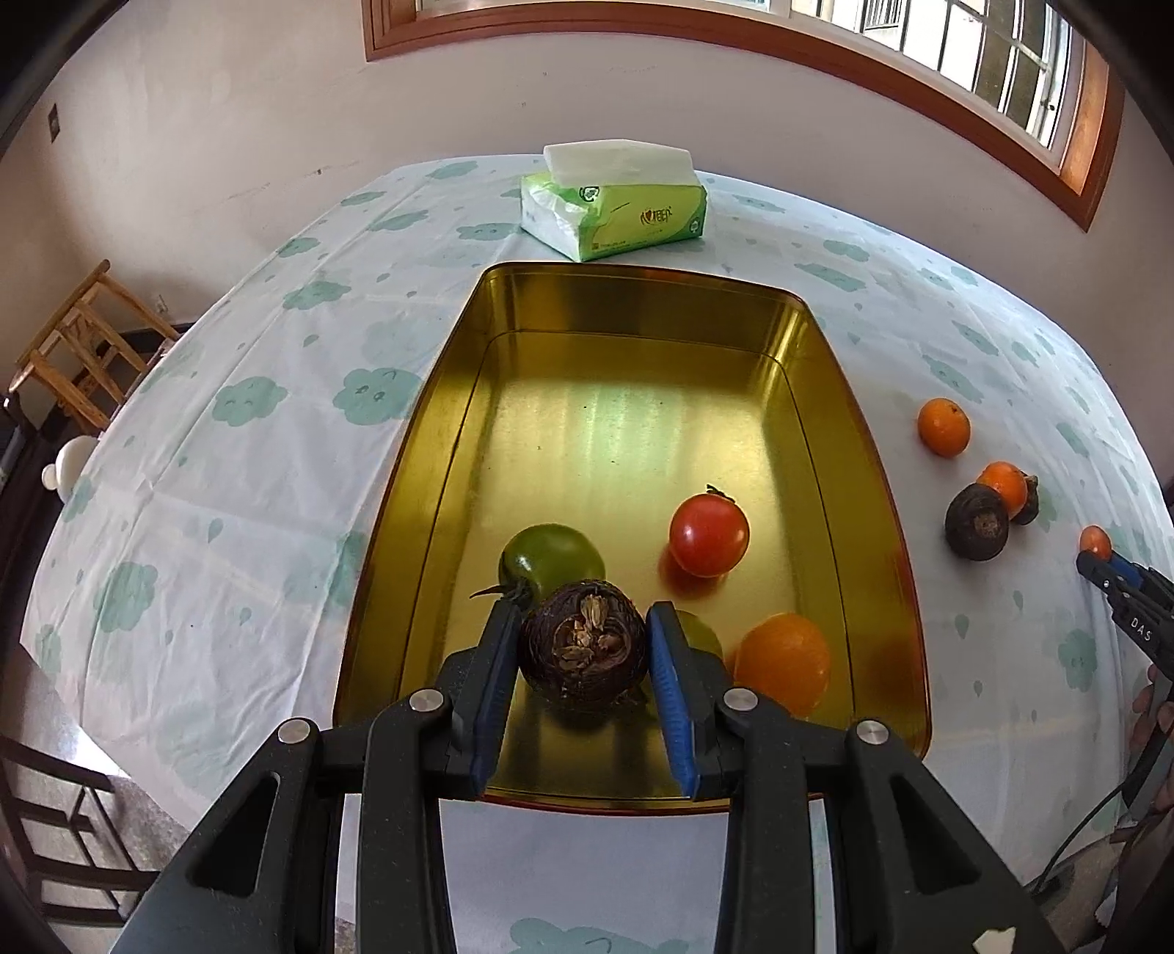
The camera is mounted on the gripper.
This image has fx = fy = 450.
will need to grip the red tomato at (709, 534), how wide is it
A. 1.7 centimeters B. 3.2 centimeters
B. 3.2 centimeters

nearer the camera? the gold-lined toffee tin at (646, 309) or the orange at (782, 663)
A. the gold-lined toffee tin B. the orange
B. the orange

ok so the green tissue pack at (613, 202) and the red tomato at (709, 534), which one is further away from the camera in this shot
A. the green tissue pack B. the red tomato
A. the green tissue pack

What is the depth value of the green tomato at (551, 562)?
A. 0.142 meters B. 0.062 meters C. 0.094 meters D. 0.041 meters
A. 0.142 meters

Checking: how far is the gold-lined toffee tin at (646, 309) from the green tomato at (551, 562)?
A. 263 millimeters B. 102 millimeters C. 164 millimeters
C. 164 millimeters

